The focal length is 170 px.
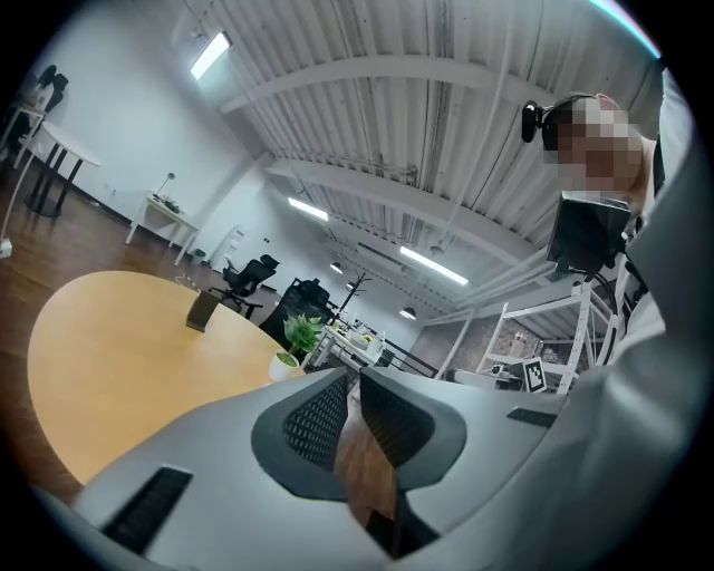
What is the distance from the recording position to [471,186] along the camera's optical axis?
1.61 m

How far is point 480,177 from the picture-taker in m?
1.44

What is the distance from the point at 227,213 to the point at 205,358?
395.3cm

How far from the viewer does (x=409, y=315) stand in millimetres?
5063

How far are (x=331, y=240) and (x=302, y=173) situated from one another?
2.85 m

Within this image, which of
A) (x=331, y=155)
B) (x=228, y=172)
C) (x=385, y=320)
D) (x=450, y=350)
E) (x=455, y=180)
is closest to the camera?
(x=455, y=180)

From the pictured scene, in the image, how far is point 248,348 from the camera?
2.215 feet

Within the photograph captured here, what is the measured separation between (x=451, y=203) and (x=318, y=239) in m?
4.83

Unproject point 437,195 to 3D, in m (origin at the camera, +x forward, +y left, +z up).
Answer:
(2.058, -1.195, 1.175)

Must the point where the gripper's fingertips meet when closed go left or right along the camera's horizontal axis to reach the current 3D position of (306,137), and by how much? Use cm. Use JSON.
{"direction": "left", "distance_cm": 79.9}

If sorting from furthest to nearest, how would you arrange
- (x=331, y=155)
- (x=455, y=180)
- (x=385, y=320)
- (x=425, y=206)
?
(x=385, y=320) > (x=331, y=155) > (x=425, y=206) > (x=455, y=180)

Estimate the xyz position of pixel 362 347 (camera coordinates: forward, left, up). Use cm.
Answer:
(222.4, -13.4, -93.9)

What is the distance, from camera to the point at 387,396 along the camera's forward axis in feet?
0.26

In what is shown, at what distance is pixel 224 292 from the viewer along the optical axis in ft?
8.31

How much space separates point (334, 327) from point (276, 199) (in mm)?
4061

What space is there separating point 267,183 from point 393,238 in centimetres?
354.3

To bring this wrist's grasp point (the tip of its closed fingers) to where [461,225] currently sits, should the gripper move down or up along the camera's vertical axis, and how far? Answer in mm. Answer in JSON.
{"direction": "up", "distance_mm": 749}

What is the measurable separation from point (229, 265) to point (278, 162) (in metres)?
2.65

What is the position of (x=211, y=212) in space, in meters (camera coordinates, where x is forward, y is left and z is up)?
(2.857, 3.041, 1.454)

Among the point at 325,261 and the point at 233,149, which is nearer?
the point at 233,149

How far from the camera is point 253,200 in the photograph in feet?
12.22

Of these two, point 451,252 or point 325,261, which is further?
point 325,261

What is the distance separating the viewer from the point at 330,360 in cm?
332.1

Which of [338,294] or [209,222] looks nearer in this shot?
[209,222]

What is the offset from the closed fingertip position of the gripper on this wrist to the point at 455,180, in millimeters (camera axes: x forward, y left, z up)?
(1572, -1251, 1268)

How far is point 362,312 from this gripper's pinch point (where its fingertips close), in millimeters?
5409

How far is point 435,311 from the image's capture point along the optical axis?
5.10 m
